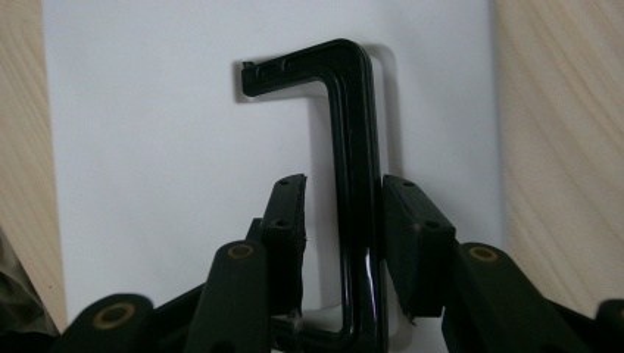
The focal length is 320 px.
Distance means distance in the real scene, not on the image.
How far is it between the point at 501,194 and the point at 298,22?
110 mm

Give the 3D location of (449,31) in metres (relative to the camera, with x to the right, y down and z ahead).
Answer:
(0.056, -0.059, 0.129)

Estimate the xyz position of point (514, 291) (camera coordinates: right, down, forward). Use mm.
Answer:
(36, 21, 57)

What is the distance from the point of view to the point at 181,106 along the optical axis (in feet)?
0.485

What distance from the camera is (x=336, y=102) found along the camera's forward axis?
0.096 meters

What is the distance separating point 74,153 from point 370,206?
0.152 meters

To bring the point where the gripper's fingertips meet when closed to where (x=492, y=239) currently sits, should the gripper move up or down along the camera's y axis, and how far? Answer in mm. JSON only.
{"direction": "down", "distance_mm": 20}

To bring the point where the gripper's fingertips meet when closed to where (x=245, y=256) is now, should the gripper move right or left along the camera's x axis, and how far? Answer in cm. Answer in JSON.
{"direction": "left", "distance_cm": 2.3}

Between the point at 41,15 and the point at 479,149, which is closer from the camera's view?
the point at 479,149

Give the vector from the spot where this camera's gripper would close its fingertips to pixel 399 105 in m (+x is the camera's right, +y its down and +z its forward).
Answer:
(0.028, -0.036, 0.021)

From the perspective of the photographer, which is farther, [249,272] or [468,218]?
[468,218]

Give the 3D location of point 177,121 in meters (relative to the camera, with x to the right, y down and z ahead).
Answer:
(-0.063, -0.026, 0.149)

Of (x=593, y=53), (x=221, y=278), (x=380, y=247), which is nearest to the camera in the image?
(x=221, y=278)

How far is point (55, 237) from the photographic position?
0.163 metres

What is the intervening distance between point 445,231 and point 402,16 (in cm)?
9.7

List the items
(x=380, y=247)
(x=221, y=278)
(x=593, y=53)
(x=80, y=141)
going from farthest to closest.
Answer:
1. (x=80, y=141)
2. (x=593, y=53)
3. (x=380, y=247)
4. (x=221, y=278)

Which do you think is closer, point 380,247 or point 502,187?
point 380,247

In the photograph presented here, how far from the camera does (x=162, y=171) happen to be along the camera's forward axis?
15.2 cm

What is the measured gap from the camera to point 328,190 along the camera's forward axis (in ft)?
0.374

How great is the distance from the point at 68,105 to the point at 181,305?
0.479 ft

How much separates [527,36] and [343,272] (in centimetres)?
12.2

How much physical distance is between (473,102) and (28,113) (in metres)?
0.214

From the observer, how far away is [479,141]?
0.436ft

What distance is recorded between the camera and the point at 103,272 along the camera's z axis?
160 millimetres

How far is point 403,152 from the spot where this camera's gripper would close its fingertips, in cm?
3.8

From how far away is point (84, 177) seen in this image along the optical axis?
0.159m

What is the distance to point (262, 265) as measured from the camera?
0.213ft
